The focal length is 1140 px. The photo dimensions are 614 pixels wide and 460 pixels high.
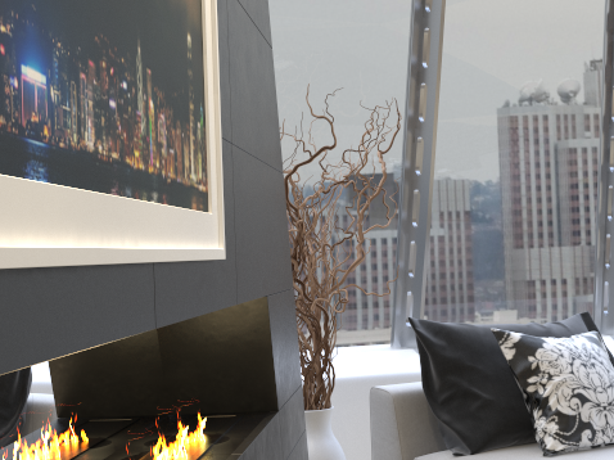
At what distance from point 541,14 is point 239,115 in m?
3.52

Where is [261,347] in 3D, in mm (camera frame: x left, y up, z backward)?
(149, -388, -3791)

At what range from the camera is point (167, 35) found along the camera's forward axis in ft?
7.56

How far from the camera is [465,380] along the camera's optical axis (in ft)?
15.7

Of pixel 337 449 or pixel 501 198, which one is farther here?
pixel 501 198

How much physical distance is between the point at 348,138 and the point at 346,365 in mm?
1239

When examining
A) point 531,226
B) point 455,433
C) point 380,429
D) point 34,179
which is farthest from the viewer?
point 531,226

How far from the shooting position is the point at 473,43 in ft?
20.6

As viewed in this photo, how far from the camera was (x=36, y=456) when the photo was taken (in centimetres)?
259

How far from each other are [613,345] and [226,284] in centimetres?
419

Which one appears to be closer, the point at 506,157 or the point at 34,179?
the point at 34,179

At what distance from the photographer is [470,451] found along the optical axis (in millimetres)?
4631

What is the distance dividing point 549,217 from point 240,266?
3846 millimetres

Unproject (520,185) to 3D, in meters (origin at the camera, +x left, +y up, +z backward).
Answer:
(-1.25, 0.26, -6.57)

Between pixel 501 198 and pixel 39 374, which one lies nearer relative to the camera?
pixel 39 374

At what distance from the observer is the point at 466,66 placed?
6294mm

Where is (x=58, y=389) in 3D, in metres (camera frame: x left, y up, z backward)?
(0.59, -0.38, -2.76)

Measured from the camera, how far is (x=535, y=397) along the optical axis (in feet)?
15.1

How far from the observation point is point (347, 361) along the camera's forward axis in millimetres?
6232

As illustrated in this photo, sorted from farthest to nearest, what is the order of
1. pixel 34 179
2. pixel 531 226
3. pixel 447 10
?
pixel 531 226 > pixel 447 10 > pixel 34 179

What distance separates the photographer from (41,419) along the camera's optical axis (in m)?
2.63

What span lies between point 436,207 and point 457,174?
9.0 inches

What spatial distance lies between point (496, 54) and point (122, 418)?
371 cm
